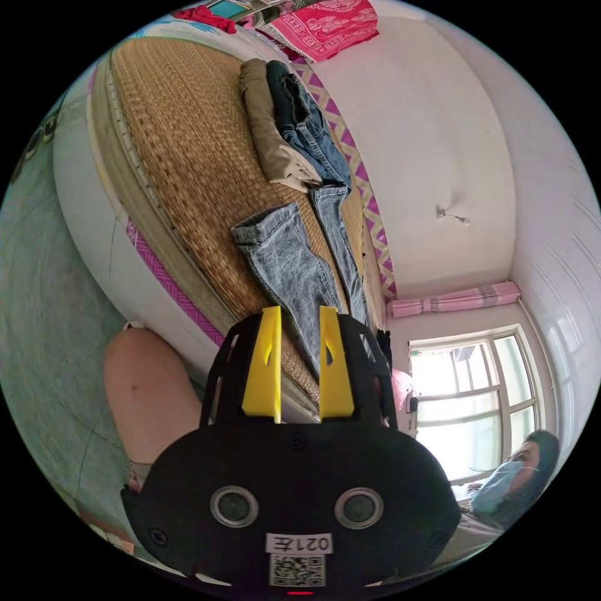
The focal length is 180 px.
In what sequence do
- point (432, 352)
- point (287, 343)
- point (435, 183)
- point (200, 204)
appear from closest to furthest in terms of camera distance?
point (200, 204) < point (287, 343) < point (435, 183) < point (432, 352)

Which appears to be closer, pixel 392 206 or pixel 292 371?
pixel 292 371

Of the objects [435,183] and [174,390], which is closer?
[174,390]

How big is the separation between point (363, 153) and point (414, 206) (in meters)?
0.954

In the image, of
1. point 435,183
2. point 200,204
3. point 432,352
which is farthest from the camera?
point 432,352

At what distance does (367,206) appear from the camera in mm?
2028

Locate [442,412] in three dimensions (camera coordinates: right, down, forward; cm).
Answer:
(185.3, 141.4, 161.4)

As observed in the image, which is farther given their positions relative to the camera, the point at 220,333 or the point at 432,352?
the point at 432,352

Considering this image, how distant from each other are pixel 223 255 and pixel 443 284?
3.450 metres

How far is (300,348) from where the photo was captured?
1.032 ft

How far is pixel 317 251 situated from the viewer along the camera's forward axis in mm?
426

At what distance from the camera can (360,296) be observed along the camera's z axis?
0.806 metres

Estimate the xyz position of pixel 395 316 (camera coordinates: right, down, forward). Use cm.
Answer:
(161.0, 18.4, 278.9)

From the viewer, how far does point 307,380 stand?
1.047 feet

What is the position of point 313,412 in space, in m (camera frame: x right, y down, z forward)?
(0.026, 0.246, 0.364)

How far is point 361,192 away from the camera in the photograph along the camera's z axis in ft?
6.284

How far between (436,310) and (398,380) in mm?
1739

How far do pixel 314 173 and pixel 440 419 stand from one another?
2.801 meters

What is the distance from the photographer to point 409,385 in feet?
5.077

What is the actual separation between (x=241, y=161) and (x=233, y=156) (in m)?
0.019

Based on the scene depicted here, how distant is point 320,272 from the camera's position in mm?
419

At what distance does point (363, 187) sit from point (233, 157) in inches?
89.07

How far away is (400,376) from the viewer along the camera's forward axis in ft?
5.156
